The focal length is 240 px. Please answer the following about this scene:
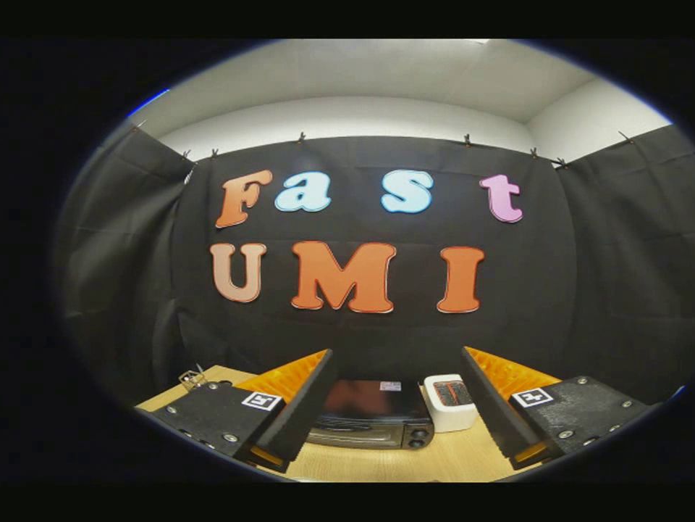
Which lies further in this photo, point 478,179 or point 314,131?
point 314,131

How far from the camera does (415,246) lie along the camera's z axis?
73.7 centimetres

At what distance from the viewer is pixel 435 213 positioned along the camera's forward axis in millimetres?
736

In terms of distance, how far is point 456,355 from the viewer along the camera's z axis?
0.686m

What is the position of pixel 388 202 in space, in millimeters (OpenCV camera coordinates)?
(131, -225, 764)

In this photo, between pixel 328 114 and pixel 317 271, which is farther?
pixel 328 114

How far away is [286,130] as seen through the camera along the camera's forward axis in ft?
4.509

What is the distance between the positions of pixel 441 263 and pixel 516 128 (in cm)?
165.7

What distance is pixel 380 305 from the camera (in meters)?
0.744

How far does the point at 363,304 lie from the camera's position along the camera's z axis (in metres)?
0.754

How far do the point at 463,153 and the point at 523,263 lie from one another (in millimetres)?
535

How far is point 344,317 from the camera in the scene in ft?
2.507

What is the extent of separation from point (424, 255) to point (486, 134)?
1.353 metres

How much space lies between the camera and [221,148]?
1414mm

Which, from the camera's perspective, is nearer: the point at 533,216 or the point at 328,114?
the point at 533,216

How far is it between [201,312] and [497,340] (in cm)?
121.2

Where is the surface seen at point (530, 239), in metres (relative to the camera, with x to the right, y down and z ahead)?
(0.649, -0.099, 0.667)
